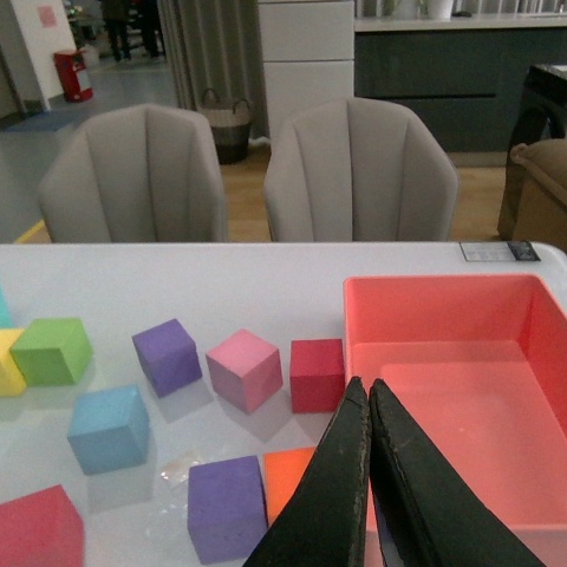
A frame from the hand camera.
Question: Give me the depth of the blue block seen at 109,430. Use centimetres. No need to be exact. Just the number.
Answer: 46

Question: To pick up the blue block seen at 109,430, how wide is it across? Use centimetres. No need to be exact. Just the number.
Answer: 8

